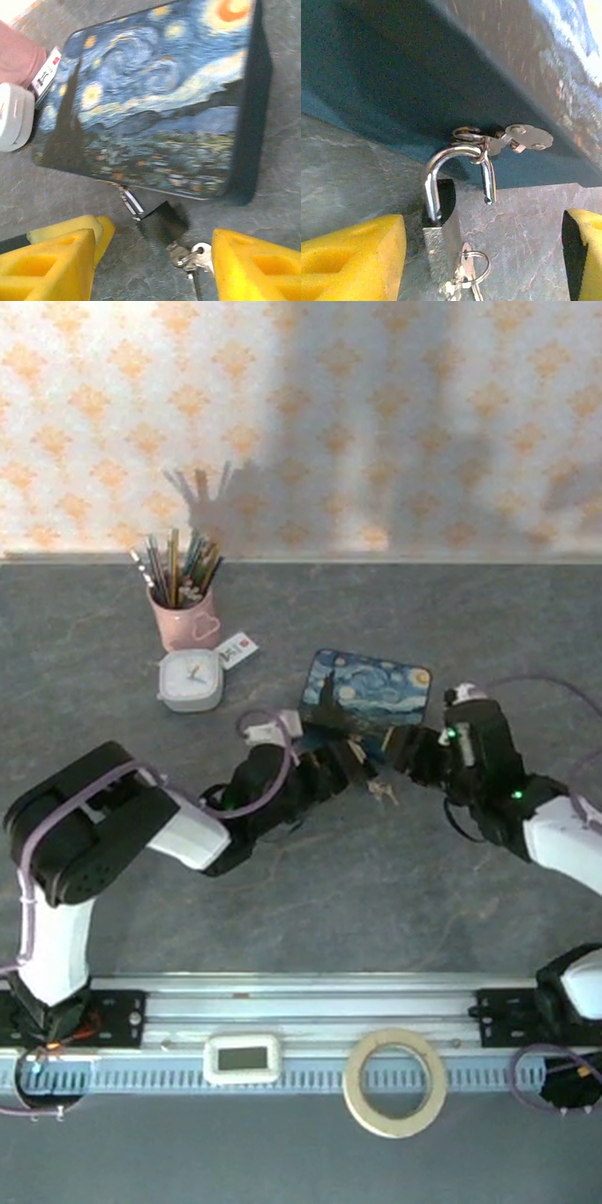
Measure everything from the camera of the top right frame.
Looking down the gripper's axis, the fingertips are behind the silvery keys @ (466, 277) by 3.4 centimeters.
